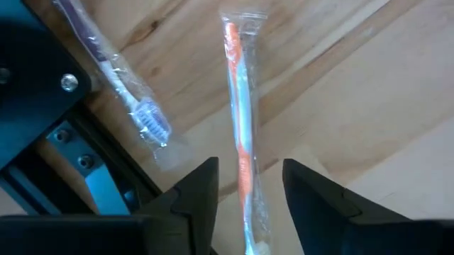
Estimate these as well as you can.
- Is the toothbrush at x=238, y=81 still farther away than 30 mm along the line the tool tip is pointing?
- Yes.
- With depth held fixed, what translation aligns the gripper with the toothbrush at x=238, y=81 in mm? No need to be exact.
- 4 mm left, 35 mm up.
